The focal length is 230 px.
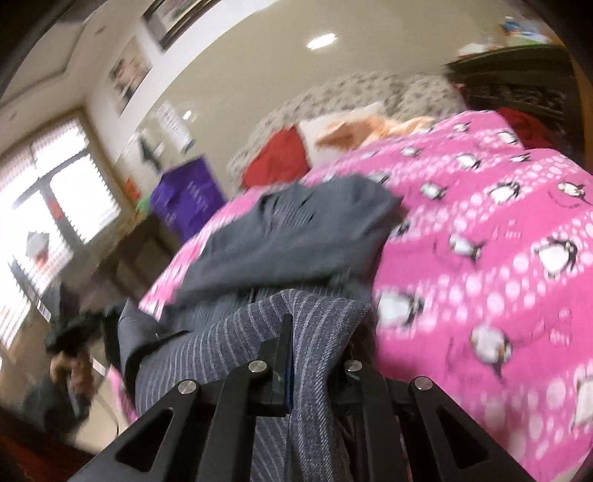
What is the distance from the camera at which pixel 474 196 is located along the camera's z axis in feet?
0.794

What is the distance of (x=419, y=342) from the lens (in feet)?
0.561

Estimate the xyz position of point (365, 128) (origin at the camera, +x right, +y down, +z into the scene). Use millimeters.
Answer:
(235, -469, 678)

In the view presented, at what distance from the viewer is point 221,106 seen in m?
1.224

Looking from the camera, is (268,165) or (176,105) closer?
(268,165)

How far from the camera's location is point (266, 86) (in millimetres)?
1036

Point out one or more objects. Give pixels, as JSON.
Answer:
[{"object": "bright window", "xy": [56, 208]}, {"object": "bedspread", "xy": [500, 260]}]

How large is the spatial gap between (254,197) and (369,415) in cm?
66.2

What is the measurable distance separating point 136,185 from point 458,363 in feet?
9.780

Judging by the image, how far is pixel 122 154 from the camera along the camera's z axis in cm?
181.7

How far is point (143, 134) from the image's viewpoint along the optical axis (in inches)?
62.22

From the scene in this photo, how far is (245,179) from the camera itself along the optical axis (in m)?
1.091

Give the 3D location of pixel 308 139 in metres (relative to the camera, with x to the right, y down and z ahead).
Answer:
(0.042, -0.536, 0.895)

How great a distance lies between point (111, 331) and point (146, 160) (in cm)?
218.8

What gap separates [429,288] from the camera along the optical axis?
20.7 centimetres

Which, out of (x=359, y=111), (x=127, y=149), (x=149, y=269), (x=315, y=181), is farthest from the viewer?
(x=149, y=269)

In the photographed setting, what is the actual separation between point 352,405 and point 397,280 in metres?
0.199

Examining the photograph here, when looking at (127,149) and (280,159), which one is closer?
(280,159)
